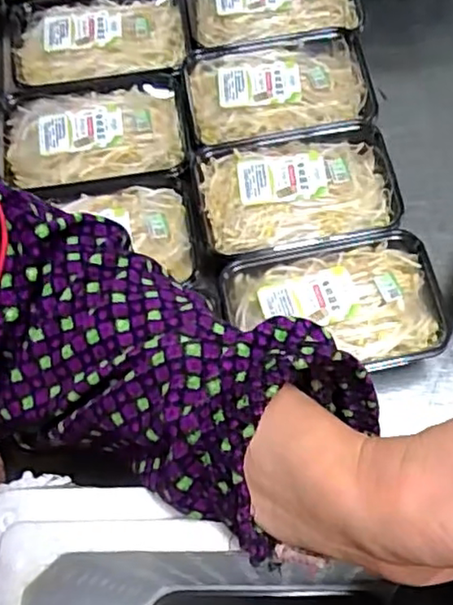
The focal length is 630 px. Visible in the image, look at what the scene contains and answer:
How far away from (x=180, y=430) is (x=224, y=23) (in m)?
0.560

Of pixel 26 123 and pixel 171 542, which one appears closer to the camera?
pixel 171 542

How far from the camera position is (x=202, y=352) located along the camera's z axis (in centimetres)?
25.9

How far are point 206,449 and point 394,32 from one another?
0.647 meters

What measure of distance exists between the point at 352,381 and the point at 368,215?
0.341 m

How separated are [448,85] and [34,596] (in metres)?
0.662

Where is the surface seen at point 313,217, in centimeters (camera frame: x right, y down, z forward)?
(8.0, -7.4, 57.7)

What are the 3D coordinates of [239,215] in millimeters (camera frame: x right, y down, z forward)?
(13, -75, 579)

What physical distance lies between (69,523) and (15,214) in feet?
0.465

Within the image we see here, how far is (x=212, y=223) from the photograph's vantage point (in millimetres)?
583

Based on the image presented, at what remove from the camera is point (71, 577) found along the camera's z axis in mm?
292

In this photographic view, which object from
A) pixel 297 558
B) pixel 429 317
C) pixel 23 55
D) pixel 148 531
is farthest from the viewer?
pixel 23 55

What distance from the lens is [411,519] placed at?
0.194m

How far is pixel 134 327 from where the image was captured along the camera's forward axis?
29.0 cm

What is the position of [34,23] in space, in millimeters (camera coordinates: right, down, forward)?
(-193, -280, 700)

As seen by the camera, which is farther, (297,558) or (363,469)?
(297,558)

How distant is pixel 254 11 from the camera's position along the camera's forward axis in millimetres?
690

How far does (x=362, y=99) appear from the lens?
636 millimetres

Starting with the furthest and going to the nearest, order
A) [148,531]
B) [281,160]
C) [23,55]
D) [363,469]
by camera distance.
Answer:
[23,55]
[281,160]
[148,531]
[363,469]

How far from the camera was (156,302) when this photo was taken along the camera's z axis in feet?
0.975

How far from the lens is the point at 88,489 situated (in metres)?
0.285

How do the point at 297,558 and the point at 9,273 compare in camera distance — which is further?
the point at 9,273

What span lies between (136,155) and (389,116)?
0.923 ft
